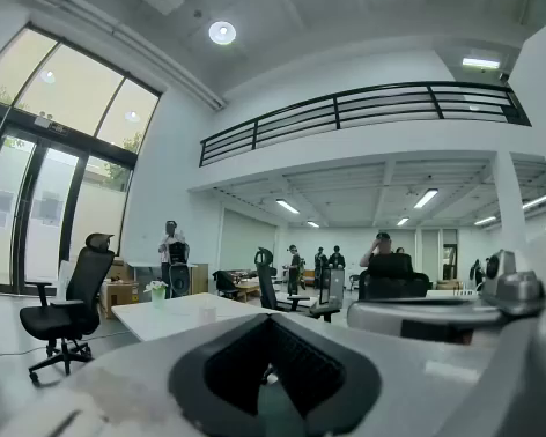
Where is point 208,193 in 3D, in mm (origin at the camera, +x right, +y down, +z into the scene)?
(-1542, -609, 4025)

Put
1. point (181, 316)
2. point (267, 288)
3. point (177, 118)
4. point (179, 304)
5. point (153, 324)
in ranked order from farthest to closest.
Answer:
point (177, 118) → point (267, 288) → point (179, 304) → point (181, 316) → point (153, 324)

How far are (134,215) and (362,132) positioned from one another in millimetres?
3822

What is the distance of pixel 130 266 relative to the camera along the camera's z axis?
2.190 meters

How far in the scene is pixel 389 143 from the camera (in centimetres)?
182.7

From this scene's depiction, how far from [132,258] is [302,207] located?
4.116 metres

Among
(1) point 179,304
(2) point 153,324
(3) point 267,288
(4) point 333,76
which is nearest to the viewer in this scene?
(2) point 153,324

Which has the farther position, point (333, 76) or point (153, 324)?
point (333, 76)

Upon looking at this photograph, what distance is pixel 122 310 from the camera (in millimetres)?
611

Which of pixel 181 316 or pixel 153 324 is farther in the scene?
pixel 181 316

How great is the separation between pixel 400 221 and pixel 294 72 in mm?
5010

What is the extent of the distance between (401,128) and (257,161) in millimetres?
2076

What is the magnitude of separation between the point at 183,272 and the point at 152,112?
3.435 metres

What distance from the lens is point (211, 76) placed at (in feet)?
11.129

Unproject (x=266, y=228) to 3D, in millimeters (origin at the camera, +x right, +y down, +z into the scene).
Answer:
(-221, 349, 6124)

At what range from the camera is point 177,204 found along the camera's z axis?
3.330 meters

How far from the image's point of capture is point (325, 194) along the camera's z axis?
4012mm

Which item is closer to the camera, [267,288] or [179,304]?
[179,304]

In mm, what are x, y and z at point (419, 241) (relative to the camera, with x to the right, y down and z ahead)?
(4892, 712, 4882)

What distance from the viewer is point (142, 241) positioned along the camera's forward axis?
2.692 metres

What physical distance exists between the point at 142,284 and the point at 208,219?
6.819 ft

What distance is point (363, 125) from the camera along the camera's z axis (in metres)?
2.143

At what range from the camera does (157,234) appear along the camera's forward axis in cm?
293.9
